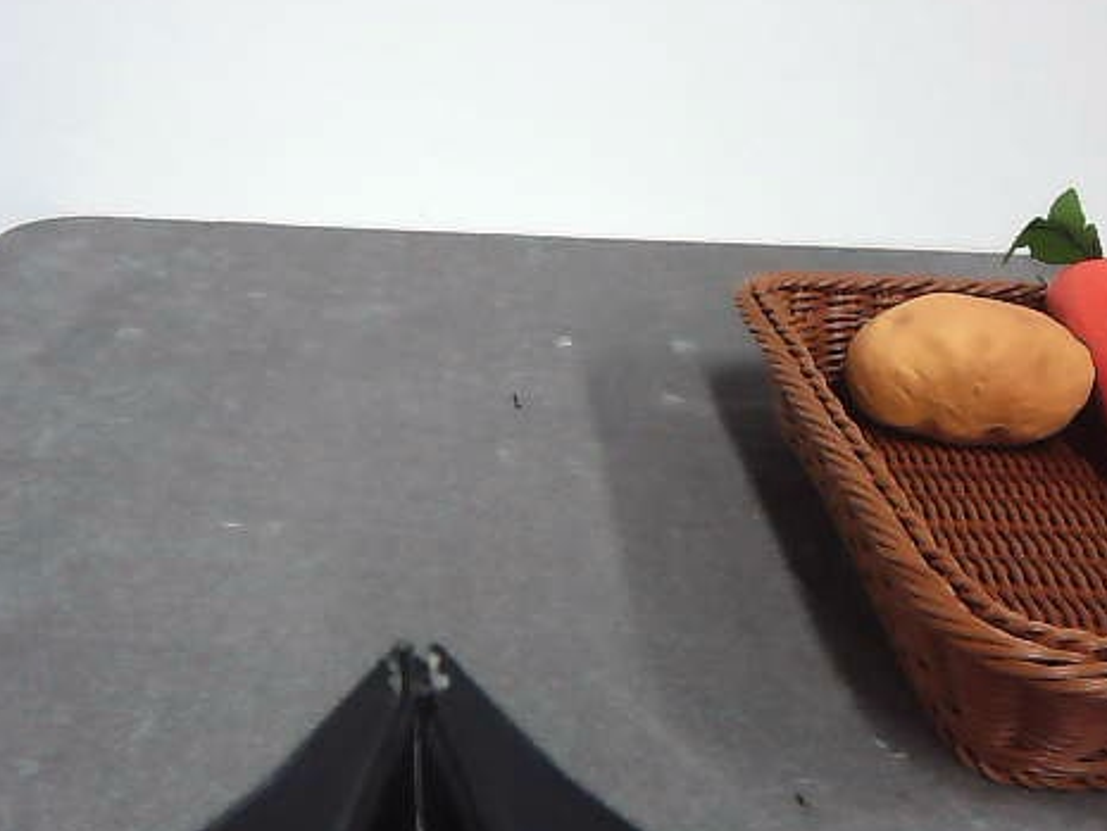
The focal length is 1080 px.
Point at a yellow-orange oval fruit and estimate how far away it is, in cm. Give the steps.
Position in the image: (953, 367)
Opposite edges: (955, 443), (984, 299)
Apparent span = √((984 − 955)² + (443 − 299)²) = 147 px
Real span ≈ 6.0 cm
Distance from the camera = focal length × real span ÷ apparent span = 1080 × 6.0 ÷ 147 = 44.1 cm
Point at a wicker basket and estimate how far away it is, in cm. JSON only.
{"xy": [1010, 563], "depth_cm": 38.0}
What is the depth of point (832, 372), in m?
0.49
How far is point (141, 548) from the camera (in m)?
0.39
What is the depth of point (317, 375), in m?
0.52
